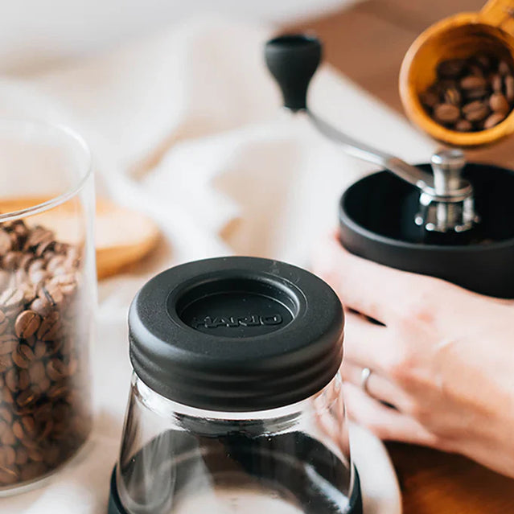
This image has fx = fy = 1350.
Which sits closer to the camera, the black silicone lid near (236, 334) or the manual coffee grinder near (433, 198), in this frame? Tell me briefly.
Should be the black silicone lid.
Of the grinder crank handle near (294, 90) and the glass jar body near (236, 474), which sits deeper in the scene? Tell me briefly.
Probably the grinder crank handle.
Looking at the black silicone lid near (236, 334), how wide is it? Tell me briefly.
The black silicone lid near (236, 334): about 72 millimetres.
